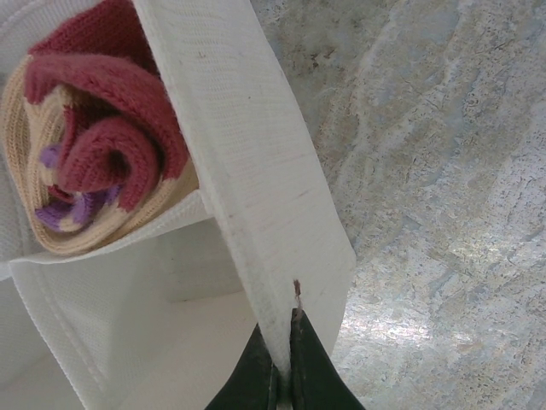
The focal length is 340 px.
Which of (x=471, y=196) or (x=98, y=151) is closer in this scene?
(x=98, y=151)

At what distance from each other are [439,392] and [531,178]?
0.11 meters

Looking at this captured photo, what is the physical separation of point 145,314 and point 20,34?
4.65 inches

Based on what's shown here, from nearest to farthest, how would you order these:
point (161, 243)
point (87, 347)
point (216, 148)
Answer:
point (216, 148), point (87, 347), point (161, 243)

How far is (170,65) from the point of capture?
0.216 feet

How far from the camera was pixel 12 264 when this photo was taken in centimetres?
11.0

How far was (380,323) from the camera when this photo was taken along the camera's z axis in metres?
0.17

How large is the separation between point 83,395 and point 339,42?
0.17m

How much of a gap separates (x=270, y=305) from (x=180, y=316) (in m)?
0.11

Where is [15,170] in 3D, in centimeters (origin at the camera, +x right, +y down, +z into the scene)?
(-8.2, -1.1, 10.3)

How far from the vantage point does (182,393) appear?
0.400 feet

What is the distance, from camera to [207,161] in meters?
0.07

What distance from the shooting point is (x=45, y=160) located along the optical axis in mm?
93

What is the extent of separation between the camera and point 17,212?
4.60 inches

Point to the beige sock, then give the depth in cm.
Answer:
(95,163), 8.6 cm

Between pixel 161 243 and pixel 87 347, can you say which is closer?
pixel 87 347

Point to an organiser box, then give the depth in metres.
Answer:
(231, 154), 0.076 metres

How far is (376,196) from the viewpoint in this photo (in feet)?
0.51

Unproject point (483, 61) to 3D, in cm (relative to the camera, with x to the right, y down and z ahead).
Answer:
(8.2, -5.7, 13.1)
